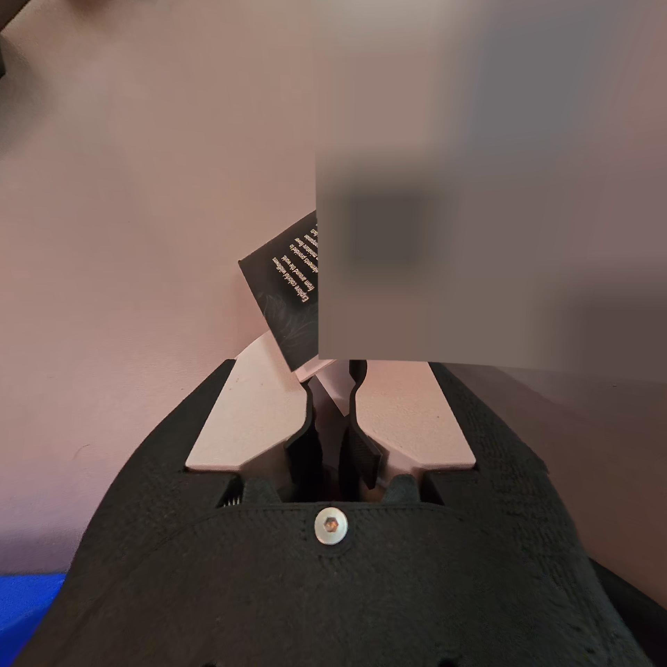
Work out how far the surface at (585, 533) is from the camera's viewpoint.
Roughly 11.7 cm
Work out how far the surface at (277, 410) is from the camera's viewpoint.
Roughly 7.6 cm
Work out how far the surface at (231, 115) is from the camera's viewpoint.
Roughly 18.4 cm
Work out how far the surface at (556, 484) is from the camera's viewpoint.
Roughly 12.2 cm
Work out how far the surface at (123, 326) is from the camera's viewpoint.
Roughly 15.9 cm
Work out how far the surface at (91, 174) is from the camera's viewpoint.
Roughly 18.4 cm
